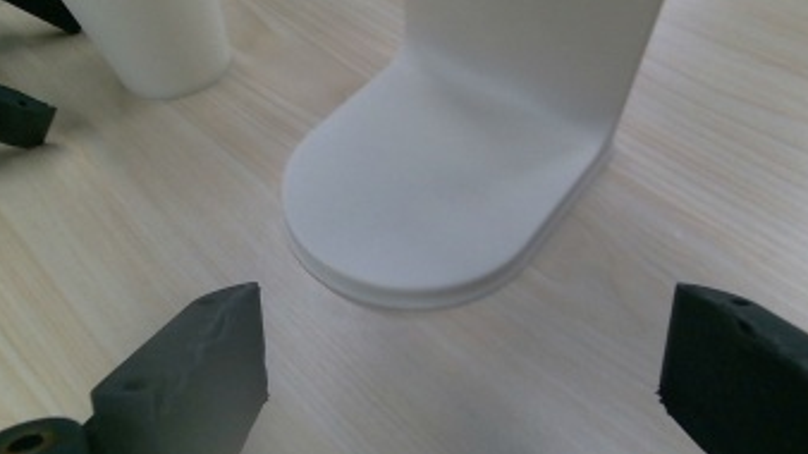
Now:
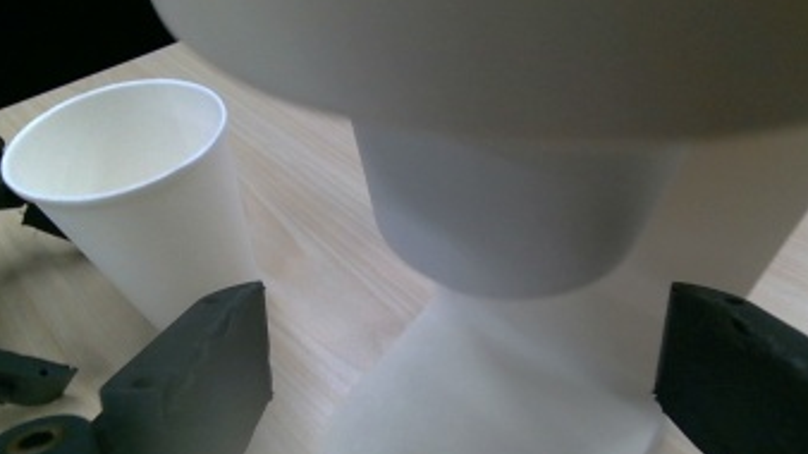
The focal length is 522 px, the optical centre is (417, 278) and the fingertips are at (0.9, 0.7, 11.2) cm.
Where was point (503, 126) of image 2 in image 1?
out of view
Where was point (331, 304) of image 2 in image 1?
[299, 71]
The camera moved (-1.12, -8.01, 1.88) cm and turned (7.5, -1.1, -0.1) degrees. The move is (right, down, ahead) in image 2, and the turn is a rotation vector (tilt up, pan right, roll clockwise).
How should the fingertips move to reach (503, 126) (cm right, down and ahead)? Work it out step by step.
In image 1: out of view, so can't triangulate
Depth by eye ≈ 8.7 cm
Right of the camera = (x − centre x) × depth ÷ focal length = (503 − 417) × 8.7 ÷ 522 = 1.4 cm
Down from the camera = (y − centre y) × depth ÷ focal length = (126 − 278) × 8.7 ÷ 522 = -2.5 cm
From the fingertips = (right, down, depth) − fingertips = (1.4, -2.5, 8.7) − (0.9, 0.7, 11.2) = (0.5, -3.2, -2.5) cm
Between the fingers? no
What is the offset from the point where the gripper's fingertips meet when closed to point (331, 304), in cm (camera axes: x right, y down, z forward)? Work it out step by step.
In image 1: (299, 71)
Lens distortion: small
With the camera's turn undone = (299, 71) rotated by (-7.5, 1.1, 0.1) degrees = (314, 147)
Shift in y = 147 − 304 = -157 px
Pixels from centre = 147 − 278 = -131 px
Depth = (focal length × move down − pixels from centre × move ahead) ÷ shift = (522 × (-8.01) − (-131) × 1.88) ÷ (-157) = (-4181.22 − (-246.28)) ÷ (-157) = -3934.94 ÷ (-157) = 25.1 cm
Right of the camera = (x − centre x) × depth ÷ focal length = (331 − 417) × 25.1 ÷ 522 = -4.1 cm
Down from the camera = (y − centre y) × depth ÷ focal length = (304 − 278) × 25.1 ÷ 522 = 1.3 cm
From the fingertips = (right, down, depth) − fingertips = (-4.1, 1.3, 25.1) − (0.9, 0.7, 11.2) = (-5.0, 0.6, 13.9) cm
Between the fingers? no
